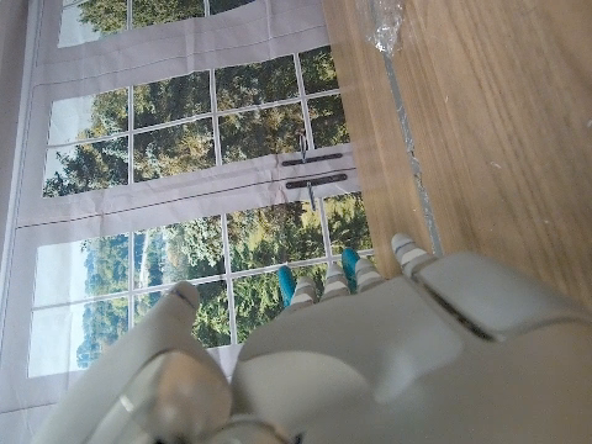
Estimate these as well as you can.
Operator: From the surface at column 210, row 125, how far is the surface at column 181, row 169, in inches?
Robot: 4.4 in
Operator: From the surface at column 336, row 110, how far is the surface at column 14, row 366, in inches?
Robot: 30.8 in
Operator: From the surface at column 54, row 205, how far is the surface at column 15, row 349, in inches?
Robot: 10.6 in
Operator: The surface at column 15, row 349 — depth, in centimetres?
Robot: 50.7 cm
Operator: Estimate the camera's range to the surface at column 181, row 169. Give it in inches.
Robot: 23.1 in
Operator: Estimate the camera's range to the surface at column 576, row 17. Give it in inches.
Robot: 4.4 in
